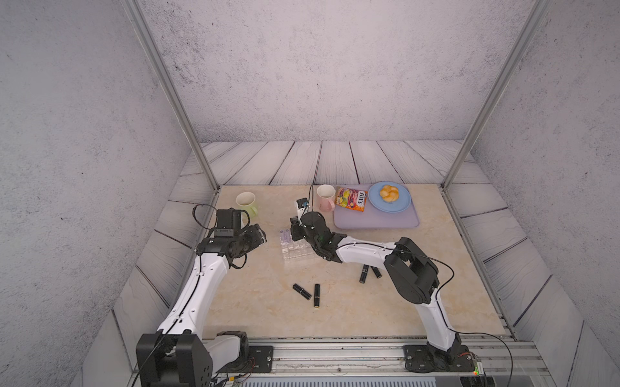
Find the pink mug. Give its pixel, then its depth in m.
(325, 193), 1.079 m
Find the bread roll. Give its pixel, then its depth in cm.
(389, 193), 114.3 cm
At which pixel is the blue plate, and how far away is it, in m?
(402, 203), 1.151 m
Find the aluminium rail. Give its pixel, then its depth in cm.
(293, 358), 75.8 cm
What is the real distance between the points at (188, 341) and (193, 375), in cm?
5.3
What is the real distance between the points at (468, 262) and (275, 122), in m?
0.957
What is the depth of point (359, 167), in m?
1.191
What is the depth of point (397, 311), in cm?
84.5
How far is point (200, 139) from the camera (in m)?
1.066
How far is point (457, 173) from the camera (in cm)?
117.7
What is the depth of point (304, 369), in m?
0.737
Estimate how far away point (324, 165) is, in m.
1.174
